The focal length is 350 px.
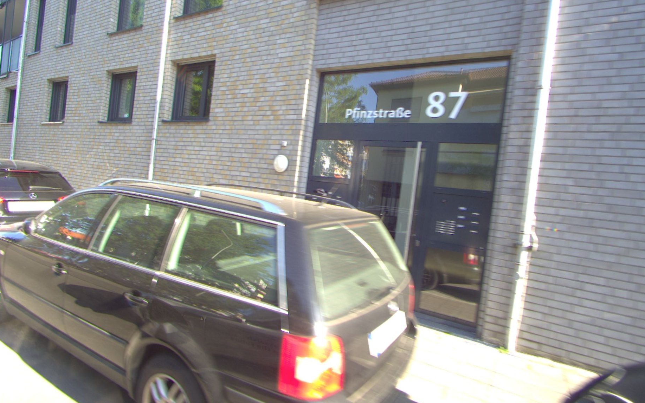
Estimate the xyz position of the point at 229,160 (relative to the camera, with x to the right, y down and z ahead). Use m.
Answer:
(-1.71, -0.72, 6.41)

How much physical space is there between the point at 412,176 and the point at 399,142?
174 centimetres

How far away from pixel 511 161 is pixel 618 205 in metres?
1.07

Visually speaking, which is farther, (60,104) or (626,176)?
(60,104)

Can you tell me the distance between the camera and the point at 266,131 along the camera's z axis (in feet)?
19.4

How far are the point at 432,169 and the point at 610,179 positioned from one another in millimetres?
1859

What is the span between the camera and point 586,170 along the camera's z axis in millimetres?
3674

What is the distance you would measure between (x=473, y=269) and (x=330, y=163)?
315 cm

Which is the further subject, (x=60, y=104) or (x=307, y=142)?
(x=60, y=104)

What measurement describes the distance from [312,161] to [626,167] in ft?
13.0

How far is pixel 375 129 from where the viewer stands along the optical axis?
5147 mm

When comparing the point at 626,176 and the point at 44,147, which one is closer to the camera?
the point at 626,176

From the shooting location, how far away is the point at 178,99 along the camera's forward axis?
24.9 ft

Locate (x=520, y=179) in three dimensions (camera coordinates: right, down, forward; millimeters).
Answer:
(2268, -242, 3972)

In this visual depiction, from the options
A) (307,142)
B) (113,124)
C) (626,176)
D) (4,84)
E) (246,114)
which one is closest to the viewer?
(626,176)

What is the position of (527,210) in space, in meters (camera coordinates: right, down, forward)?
(2.25, 0.10, 3.79)

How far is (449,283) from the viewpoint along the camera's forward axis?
6215 mm

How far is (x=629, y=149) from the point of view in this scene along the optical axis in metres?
3.51

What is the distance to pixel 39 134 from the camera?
10.6 m

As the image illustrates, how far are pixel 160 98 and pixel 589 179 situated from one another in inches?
299

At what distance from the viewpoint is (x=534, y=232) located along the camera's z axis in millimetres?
3873

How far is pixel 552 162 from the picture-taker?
12.5 ft

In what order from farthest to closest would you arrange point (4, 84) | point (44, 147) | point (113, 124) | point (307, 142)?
point (4, 84)
point (44, 147)
point (113, 124)
point (307, 142)
